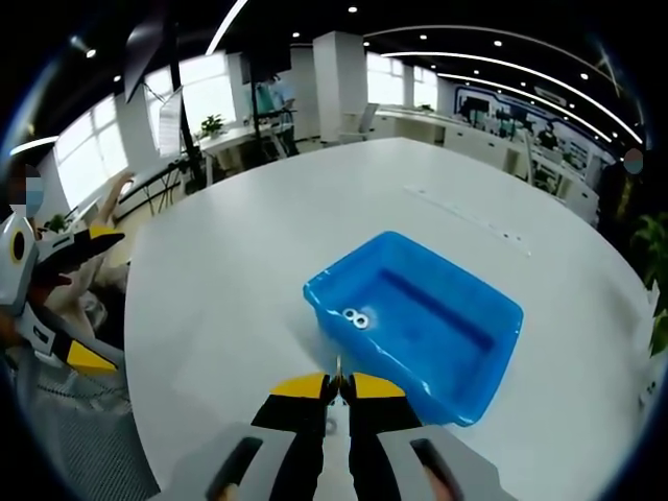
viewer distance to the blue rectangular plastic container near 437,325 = 0.202 m
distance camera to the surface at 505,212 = 0.378 m
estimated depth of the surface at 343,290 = 0.218 m
